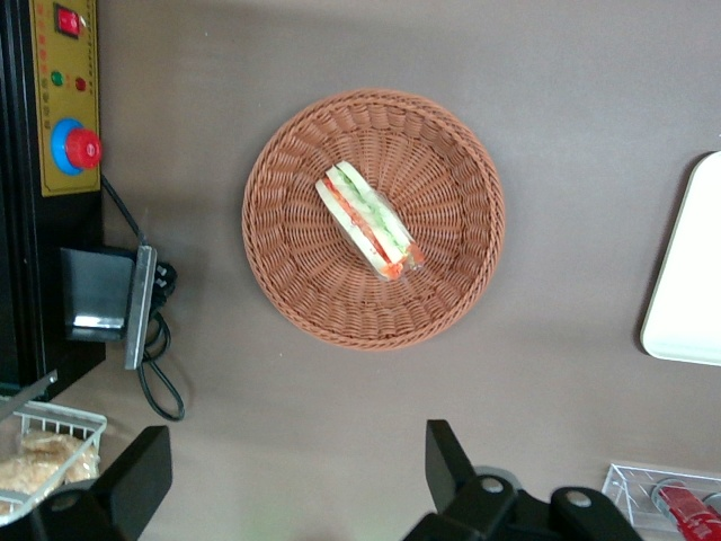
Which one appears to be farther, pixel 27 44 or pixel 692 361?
pixel 692 361

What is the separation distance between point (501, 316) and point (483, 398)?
0.122 m

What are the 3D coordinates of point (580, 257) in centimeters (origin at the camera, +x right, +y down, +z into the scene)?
(27.3, -2.4, 54.8)

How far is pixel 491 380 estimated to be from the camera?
0.596 meters

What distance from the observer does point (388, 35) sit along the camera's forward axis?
489 mm

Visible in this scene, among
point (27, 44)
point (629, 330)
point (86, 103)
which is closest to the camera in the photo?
point (27, 44)

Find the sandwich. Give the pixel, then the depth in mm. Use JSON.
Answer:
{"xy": [366, 220], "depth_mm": 445}

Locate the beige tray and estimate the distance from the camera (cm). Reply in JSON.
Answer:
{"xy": [687, 293], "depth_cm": 55.3}

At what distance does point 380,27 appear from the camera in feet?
1.598

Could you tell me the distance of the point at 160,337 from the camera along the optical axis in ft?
1.936

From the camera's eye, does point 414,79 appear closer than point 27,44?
No

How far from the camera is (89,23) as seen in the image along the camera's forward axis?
46.4cm

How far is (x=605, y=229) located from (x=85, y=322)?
2.091ft

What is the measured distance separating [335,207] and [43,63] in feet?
1.002

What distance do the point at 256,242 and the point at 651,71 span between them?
488 mm

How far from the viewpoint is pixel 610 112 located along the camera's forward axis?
50.3 cm

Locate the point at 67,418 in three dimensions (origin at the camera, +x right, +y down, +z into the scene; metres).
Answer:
(-0.425, 0.204, 0.621)

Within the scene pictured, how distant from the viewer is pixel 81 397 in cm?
62.2

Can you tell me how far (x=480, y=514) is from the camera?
0.094 meters

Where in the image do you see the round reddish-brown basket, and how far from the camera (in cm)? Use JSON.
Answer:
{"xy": [283, 283], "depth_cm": 52.8}

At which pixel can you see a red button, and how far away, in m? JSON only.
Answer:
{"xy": [70, 148], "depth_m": 0.447}
